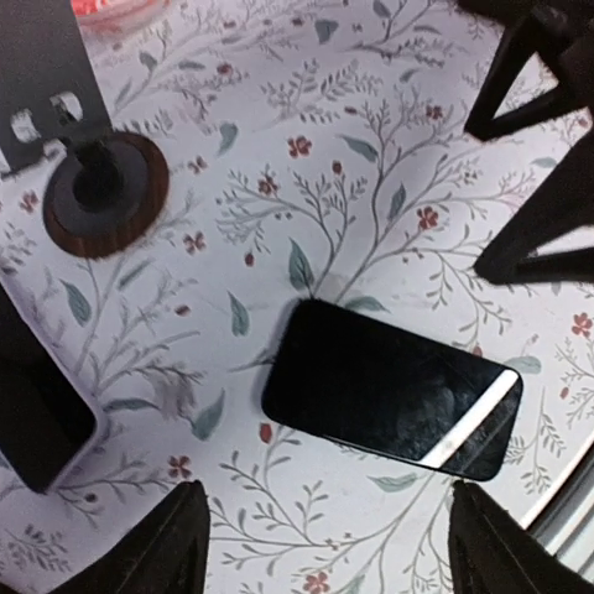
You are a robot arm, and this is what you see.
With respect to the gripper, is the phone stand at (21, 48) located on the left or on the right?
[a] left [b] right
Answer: a
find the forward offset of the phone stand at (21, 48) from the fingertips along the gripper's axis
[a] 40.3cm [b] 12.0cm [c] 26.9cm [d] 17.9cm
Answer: b
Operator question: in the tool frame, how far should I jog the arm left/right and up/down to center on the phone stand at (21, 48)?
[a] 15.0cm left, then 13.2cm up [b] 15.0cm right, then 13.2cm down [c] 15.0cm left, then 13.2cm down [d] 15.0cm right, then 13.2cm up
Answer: a
